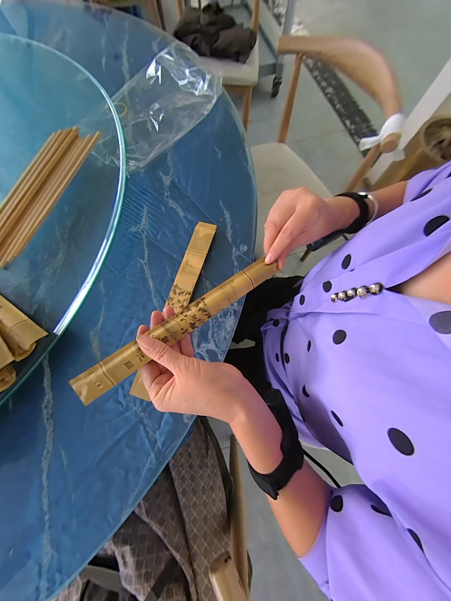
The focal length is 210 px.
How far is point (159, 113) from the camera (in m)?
0.38
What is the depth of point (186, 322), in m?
0.23
